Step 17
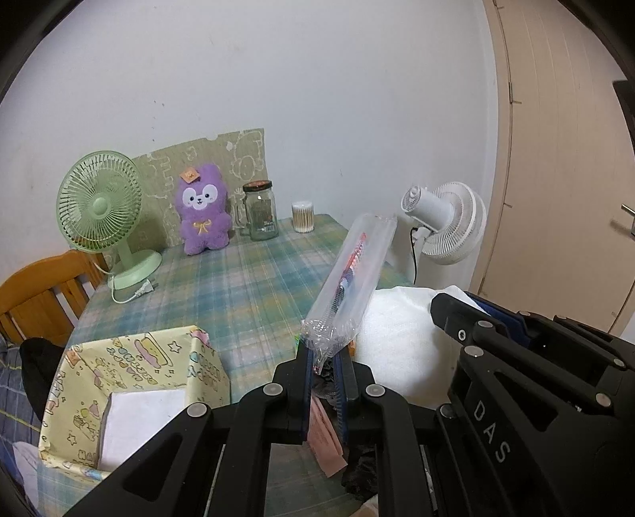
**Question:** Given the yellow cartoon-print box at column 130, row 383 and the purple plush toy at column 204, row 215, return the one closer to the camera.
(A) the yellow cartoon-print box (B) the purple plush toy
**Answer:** (A) the yellow cartoon-print box

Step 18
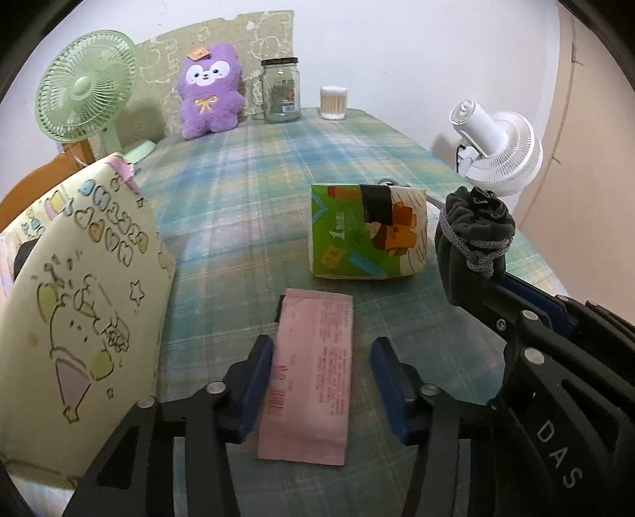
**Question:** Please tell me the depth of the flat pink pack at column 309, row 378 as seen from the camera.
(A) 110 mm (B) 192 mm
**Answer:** (A) 110 mm

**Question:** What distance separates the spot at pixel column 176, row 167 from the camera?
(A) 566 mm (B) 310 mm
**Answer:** (B) 310 mm

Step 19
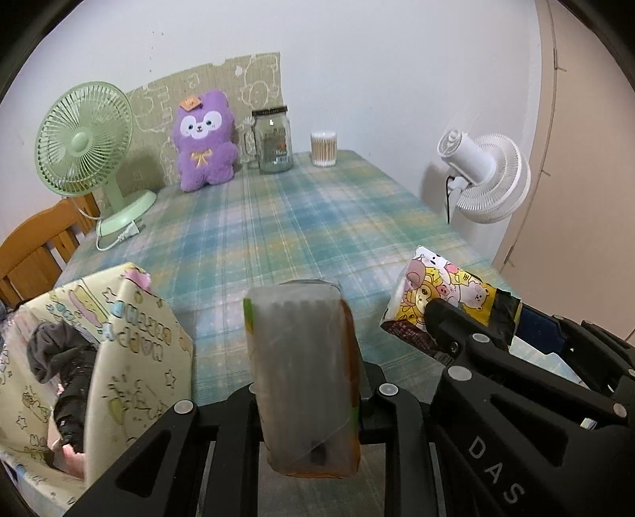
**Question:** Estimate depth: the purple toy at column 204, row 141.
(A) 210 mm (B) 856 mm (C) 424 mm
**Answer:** (C) 424 mm

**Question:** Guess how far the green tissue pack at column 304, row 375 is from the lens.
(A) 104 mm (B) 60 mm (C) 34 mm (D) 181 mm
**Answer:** (B) 60 mm

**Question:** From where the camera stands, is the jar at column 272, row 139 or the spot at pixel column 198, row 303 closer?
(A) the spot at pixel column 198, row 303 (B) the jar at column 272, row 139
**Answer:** (A) the spot at pixel column 198, row 303

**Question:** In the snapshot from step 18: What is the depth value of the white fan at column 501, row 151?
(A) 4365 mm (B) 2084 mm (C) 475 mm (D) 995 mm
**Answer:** (C) 475 mm

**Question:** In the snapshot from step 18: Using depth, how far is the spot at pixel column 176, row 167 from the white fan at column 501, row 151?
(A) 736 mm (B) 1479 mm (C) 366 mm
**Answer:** (A) 736 mm

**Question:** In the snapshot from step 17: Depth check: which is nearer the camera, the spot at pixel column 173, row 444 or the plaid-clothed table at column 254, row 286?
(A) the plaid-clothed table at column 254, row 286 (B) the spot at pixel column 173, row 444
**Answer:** (B) the spot at pixel column 173, row 444

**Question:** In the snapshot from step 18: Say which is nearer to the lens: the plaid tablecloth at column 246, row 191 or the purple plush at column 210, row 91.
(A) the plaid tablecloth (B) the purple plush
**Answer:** (A) the plaid tablecloth

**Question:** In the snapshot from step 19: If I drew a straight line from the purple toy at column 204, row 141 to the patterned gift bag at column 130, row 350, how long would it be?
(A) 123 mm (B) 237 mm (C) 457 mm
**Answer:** (C) 457 mm

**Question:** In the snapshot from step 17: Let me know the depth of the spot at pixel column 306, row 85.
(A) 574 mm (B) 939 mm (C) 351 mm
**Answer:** (A) 574 mm

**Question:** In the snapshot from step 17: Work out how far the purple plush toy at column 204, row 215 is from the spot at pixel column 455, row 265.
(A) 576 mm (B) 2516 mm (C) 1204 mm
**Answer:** (C) 1204 mm

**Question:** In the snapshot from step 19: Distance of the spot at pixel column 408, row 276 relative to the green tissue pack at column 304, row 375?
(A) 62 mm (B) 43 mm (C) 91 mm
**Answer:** (C) 91 mm

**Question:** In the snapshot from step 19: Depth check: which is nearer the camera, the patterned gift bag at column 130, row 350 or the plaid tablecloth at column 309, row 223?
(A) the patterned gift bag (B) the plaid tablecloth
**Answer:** (A) the patterned gift bag

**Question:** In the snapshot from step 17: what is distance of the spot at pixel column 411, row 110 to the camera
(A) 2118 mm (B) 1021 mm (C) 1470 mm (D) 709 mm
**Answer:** (D) 709 mm

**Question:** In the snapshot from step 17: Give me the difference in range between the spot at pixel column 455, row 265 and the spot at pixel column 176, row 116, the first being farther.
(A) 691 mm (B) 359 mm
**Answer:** (A) 691 mm

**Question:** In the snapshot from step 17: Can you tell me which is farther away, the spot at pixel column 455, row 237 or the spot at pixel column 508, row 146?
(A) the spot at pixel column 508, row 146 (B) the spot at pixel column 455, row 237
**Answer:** (A) the spot at pixel column 508, row 146

